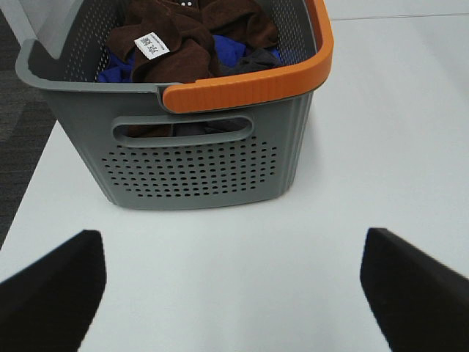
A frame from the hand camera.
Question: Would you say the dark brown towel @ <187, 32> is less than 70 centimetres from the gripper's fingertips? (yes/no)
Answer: Yes.

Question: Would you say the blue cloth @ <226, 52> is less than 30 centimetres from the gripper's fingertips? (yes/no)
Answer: No.

